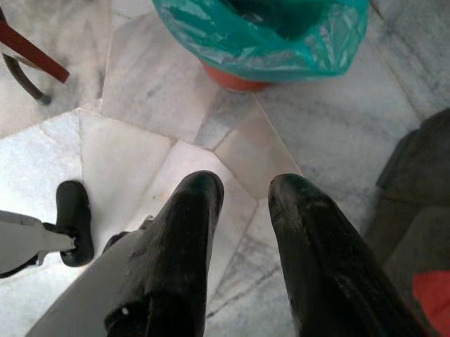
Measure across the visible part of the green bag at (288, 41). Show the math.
Real size ≈ 22.6 cm
Edge pixels: (178, 41), (361, 41)
Apparent size = 361 − 178 = 183 px
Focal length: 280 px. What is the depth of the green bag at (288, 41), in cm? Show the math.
Depth = focal length × real size ÷ apparent size = 280 × 22.6 ÷ 183 = 34.6 cm
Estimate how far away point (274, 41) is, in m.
0.346
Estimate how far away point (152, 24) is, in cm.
63.4
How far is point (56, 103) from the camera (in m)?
0.633
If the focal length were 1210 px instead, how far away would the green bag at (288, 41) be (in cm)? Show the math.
Depth = focal length × real size ÷ apparent size = 1210 × 22.6 ÷ 183 = 149.4 cm
